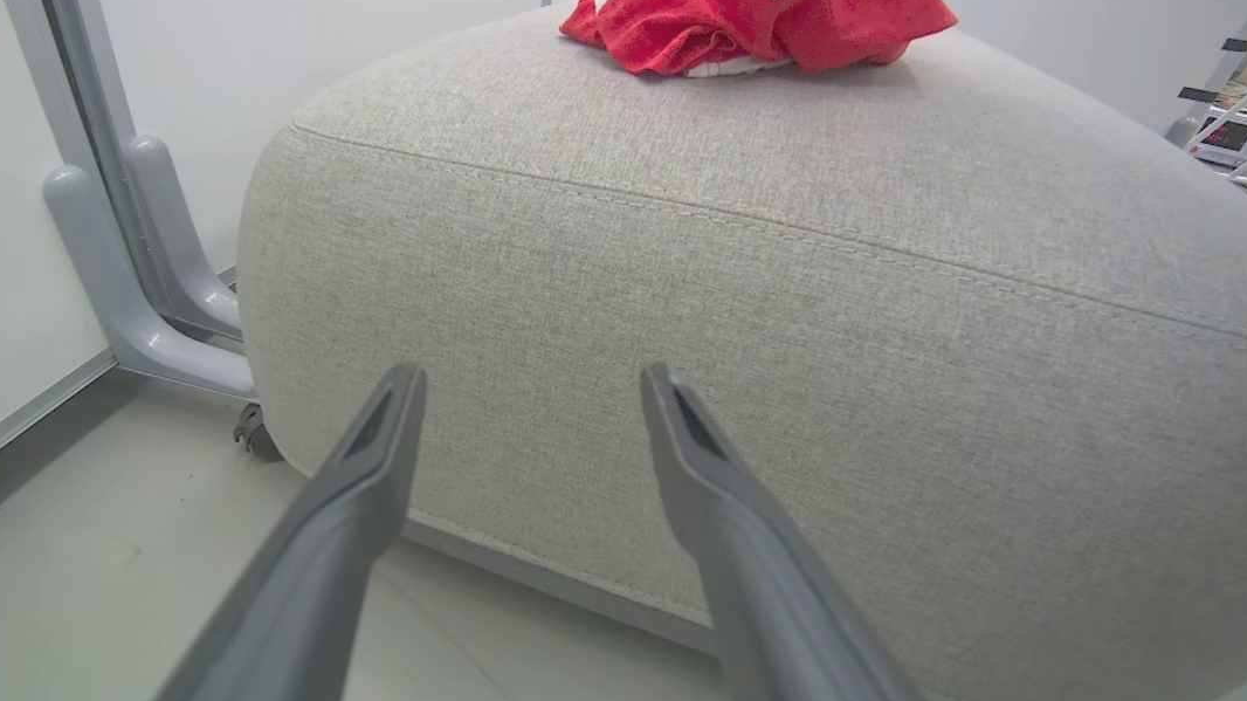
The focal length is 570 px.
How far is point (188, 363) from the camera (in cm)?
52.1
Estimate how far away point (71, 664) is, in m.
0.373
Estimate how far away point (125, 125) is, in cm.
47.9
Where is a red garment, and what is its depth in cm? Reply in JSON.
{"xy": [859, 5], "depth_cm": 26.4}
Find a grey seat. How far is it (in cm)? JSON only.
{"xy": [963, 291], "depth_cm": 20.4}
